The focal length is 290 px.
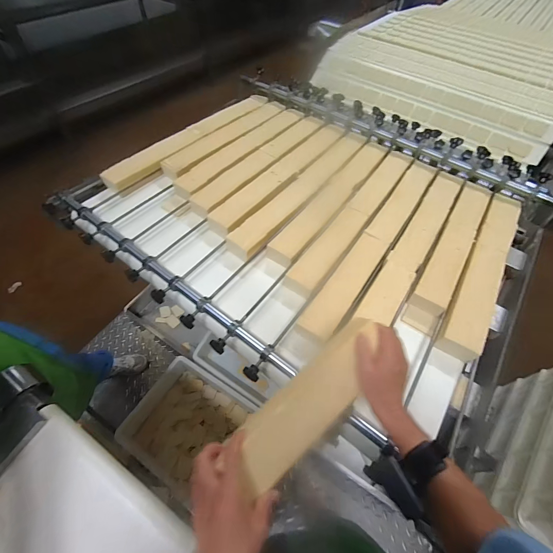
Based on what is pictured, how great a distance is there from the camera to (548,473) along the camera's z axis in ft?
2.793

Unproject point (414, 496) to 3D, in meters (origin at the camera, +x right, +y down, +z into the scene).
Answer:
(0.176, 0.281, 0.372)

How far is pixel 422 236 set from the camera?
2.599ft

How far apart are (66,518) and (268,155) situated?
3.347 ft

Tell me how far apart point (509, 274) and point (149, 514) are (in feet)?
3.471

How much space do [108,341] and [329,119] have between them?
5.002 ft

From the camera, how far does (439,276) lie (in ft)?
2.360

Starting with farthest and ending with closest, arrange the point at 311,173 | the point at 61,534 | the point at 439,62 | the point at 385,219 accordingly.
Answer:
the point at 439,62 > the point at 311,173 > the point at 385,219 > the point at 61,534

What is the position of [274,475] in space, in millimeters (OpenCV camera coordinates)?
(-3, 284, 415)

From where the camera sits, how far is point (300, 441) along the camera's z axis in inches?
17.12

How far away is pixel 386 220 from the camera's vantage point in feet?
2.705

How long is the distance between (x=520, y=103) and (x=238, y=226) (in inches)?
56.33

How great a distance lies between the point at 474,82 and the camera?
1.379 meters

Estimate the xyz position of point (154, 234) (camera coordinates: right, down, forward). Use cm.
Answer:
(-34.3, -11.8, 81.9)

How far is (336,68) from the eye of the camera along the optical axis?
141.6 cm

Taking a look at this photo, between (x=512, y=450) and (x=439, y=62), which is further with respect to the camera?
(x=439, y=62)

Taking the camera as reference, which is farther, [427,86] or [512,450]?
[427,86]

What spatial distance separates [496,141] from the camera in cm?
125.3

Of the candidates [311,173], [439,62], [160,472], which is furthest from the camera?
[439,62]

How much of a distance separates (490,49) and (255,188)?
1795 mm

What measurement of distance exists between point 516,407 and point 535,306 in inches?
47.34

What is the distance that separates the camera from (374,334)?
47.9 centimetres

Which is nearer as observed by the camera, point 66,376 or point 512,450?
point 66,376
